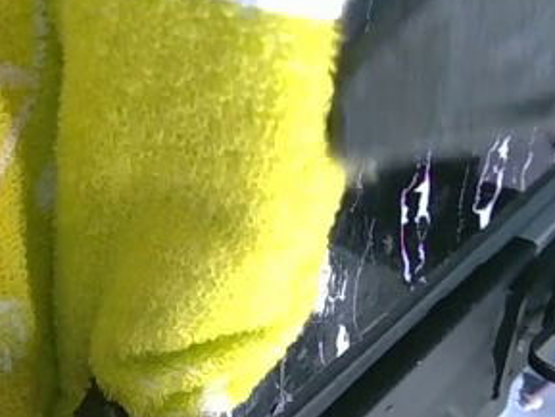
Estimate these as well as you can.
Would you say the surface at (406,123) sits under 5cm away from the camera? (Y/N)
N

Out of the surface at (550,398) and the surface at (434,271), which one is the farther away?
surface at (550,398)

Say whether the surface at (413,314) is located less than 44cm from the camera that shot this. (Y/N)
Y

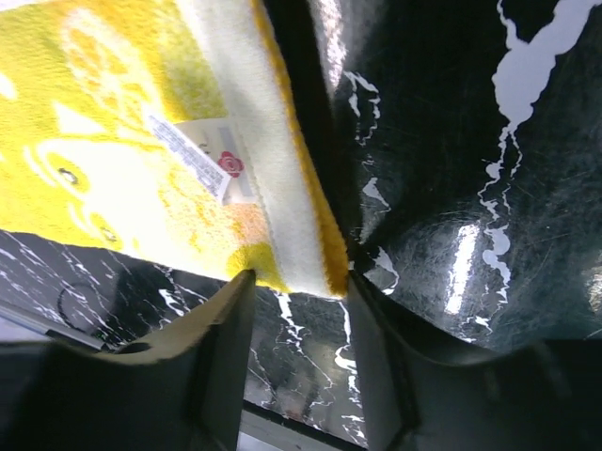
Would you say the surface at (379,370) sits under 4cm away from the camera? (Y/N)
N

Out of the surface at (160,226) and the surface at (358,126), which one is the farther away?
surface at (160,226)

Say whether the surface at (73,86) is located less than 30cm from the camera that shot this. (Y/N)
Y

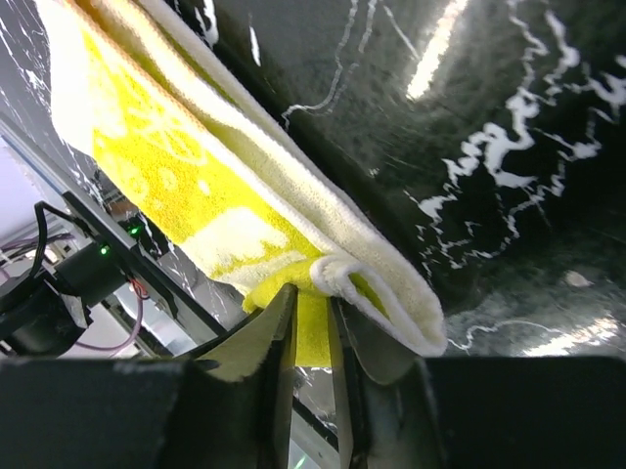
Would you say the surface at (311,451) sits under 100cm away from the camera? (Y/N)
Y

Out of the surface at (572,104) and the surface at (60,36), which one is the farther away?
surface at (60,36)

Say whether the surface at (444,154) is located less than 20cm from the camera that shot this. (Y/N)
Y

